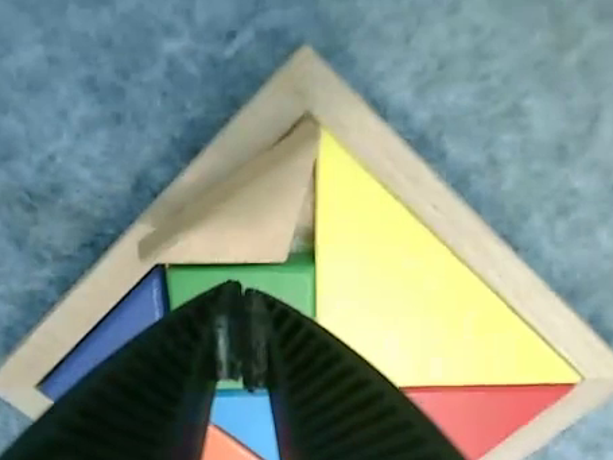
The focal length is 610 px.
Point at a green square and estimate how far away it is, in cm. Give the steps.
Location: (276, 281)
Edges: (167, 285), (314, 285)
Span in pixels = 314 - 167 = 147 px
Real span: about 3.6 cm
Distance = focal length * real span / span in pixels = 610 * 3.6 / 147 = 14.9 cm
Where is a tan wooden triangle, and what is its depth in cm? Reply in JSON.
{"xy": [249, 208], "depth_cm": 14.1}
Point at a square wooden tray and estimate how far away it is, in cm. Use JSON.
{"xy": [458, 220], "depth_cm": 14.1}
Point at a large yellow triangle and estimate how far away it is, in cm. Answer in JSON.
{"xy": [391, 270], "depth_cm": 14.5}
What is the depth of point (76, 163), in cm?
14.6
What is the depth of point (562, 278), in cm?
15.6
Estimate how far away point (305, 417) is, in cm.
9.2
